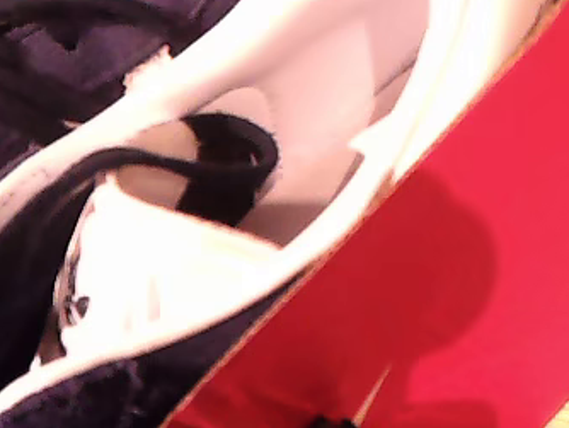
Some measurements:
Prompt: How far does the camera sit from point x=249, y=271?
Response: roughly 13.6 cm

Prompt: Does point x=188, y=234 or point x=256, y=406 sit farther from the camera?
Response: point x=188, y=234

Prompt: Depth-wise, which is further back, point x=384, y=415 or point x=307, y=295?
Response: point x=384, y=415

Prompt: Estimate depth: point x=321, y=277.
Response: roughly 11.8 cm

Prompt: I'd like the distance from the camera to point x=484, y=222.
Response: roughly 12.8 cm

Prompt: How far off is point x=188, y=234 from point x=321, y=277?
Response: roughly 3.7 cm

